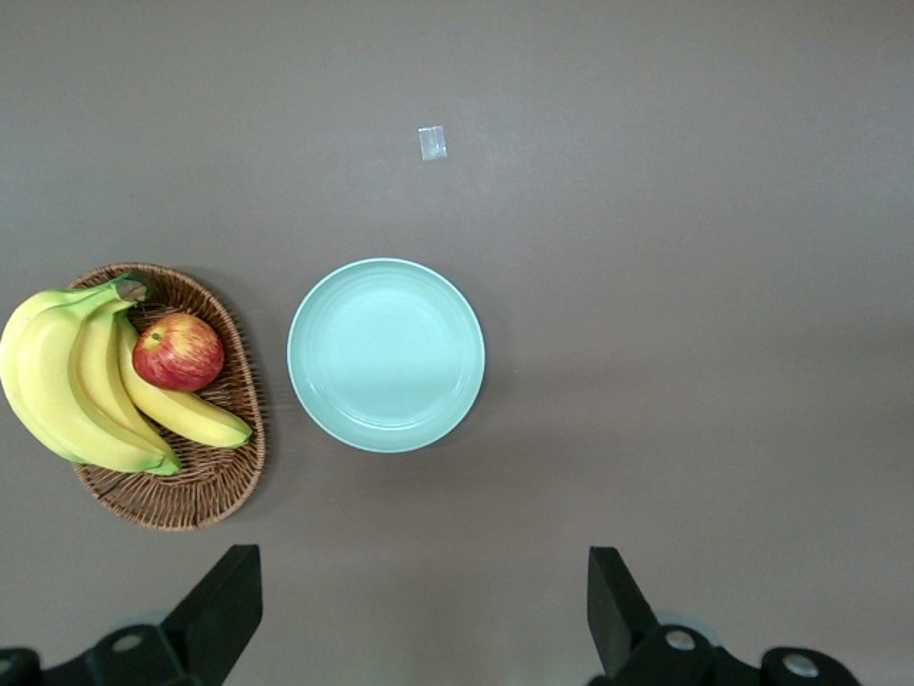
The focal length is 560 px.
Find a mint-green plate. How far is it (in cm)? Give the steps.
Location: (386, 353)
Edges: (287, 355), (484, 355)
Span in pixels = 484 − 287 = 197 px
True span ≈ 19.9 cm
Depth = focal length × true span / span in pixels = 560 × 19.9 / 197 = 56.6 cm
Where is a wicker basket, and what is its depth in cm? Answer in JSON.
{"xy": [214, 482], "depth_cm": 59.3}
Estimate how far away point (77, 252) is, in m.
0.56
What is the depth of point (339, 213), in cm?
55.5
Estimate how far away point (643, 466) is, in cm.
59.8
